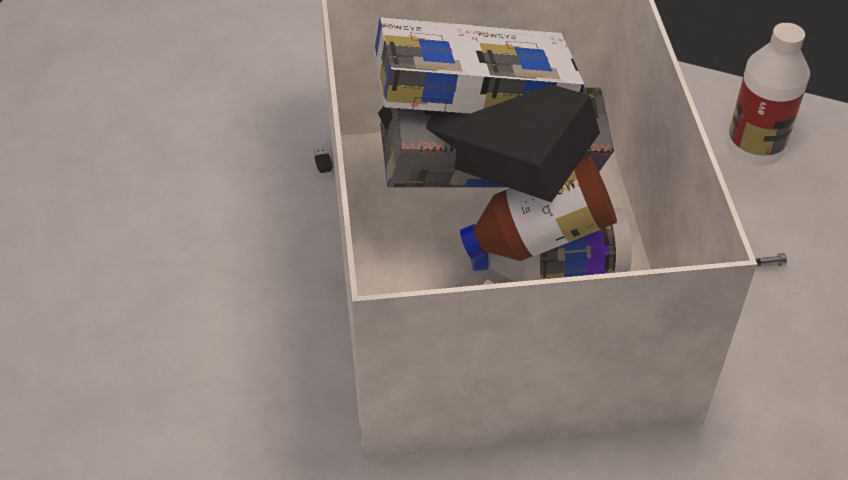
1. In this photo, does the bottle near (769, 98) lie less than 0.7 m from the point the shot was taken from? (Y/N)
N.
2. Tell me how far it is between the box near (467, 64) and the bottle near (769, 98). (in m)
0.343
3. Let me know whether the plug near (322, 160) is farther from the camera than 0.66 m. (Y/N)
Y.
